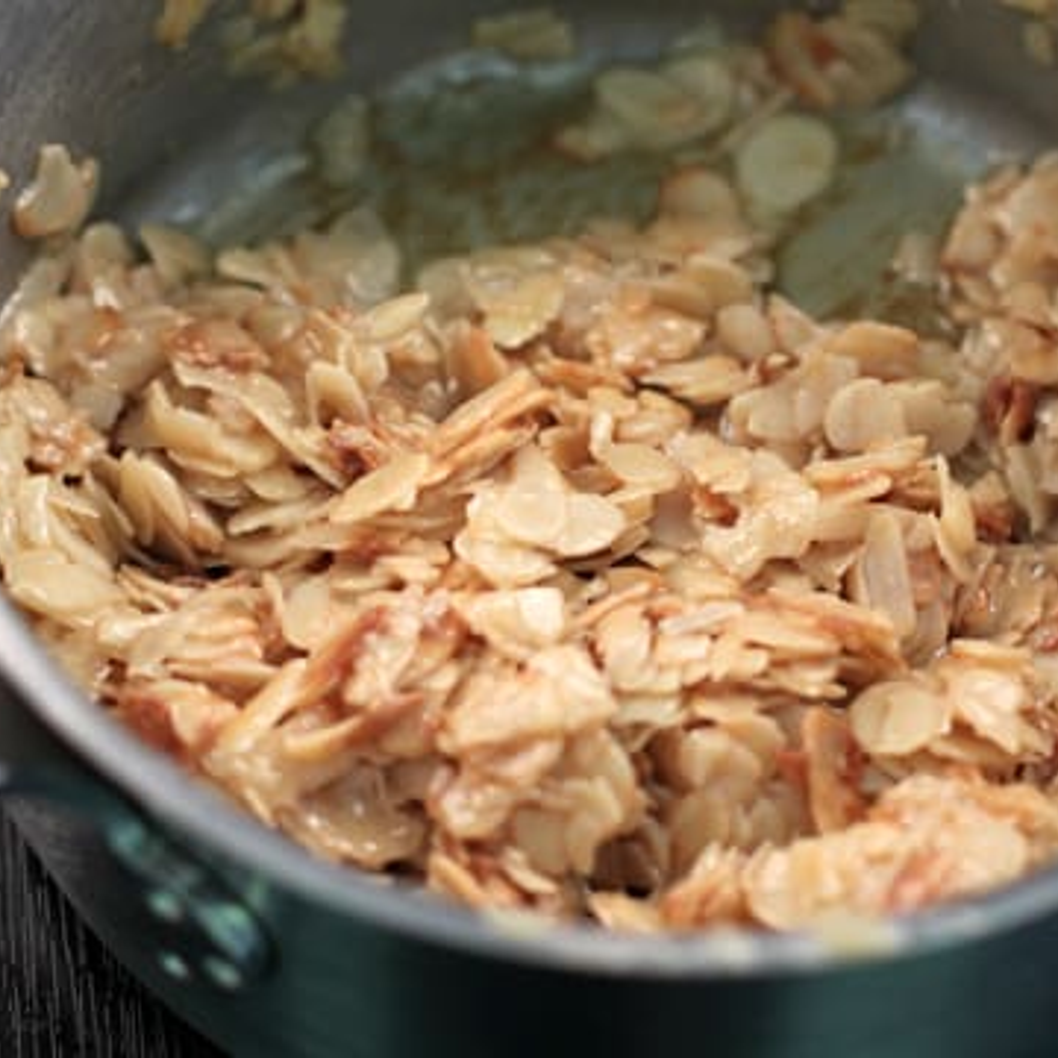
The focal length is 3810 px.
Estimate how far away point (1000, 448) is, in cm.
55.9
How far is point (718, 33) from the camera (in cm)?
61.4
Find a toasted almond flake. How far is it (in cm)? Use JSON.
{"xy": [900, 718], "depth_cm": 50.7}
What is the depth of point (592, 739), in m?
0.49
